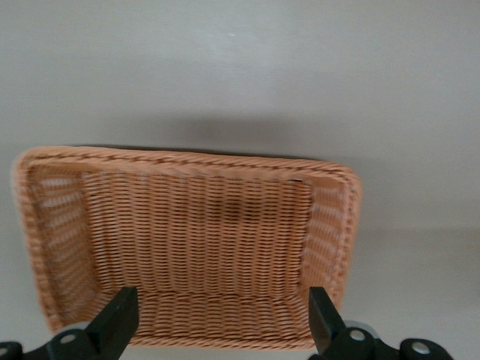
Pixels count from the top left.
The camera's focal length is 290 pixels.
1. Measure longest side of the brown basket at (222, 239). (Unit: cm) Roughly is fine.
about 34 centimetres
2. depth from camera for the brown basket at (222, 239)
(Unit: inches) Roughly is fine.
about 15 inches
